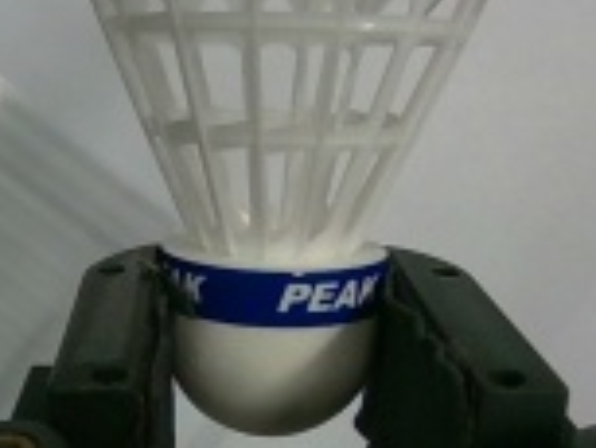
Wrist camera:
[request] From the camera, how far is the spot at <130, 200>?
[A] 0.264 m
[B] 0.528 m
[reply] A
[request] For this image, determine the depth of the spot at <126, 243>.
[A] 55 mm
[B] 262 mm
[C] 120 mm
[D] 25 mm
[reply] B
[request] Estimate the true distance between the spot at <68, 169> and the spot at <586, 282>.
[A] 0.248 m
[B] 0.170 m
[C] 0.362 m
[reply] B
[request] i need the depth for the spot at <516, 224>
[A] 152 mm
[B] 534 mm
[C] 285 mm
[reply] C
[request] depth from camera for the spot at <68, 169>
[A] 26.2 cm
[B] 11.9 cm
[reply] A
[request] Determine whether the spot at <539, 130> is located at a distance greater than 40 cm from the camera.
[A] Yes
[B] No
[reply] B
